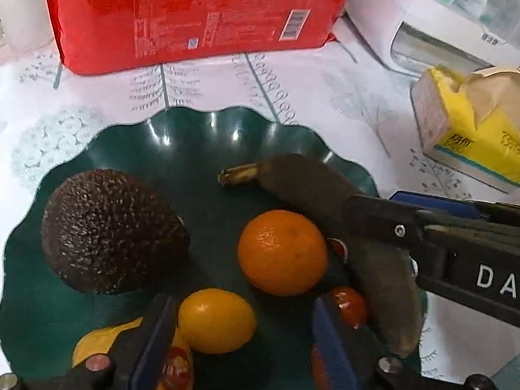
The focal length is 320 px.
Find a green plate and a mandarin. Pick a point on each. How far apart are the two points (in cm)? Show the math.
Green plate: pixel (158, 138), depth ≈ 19.8 cm
Mandarin: pixel (282, 253), depth ≈ 15.1 cm
Difference across the image ≈ 9.9 cm
Depth difference = 19.8 − 15.1 = 4.7 cm
Straight-line distance = √(difference across the image² + depth difference²) = √(9.9² + 4.7²) = 11.0 cm
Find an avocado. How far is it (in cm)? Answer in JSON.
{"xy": [114, 230], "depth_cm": 12.7}
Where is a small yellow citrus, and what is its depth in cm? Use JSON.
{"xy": [217, 320], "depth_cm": 13.7}
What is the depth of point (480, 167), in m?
0.25
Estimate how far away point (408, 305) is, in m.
0.15
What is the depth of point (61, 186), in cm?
13.0
